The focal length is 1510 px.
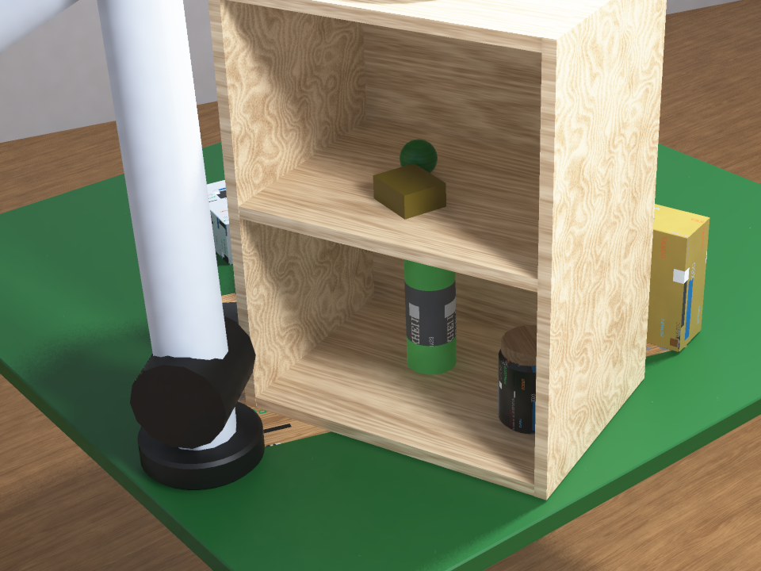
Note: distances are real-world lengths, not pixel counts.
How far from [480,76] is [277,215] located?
0.993ft

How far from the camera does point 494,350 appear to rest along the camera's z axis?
185.1 cm

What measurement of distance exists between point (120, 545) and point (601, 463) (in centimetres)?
155.4

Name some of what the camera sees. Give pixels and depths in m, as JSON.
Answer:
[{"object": "block", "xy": [410, 191], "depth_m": 1.608}]

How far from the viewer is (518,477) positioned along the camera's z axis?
63.91 inches

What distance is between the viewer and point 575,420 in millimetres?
1632

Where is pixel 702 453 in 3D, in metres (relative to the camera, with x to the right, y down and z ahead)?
(0.680, 0.354, 3.186)

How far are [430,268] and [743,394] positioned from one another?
15.77 inches

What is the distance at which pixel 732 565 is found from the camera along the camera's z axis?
2.869 metres

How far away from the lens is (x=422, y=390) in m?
1.778

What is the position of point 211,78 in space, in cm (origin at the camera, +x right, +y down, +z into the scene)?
(-55.7, -67.9, 496.4)

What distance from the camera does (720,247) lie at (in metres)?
2.101

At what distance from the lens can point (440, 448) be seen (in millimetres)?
1675

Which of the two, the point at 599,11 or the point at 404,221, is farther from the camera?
the point at 404,221

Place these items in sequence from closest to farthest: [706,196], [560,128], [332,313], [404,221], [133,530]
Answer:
[560,128]
[404,221]
[332,313]
[706,196]
[133,530]

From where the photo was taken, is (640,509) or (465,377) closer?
(465,377)

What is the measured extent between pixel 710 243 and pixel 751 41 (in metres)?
3.409

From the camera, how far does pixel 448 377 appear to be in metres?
1.800
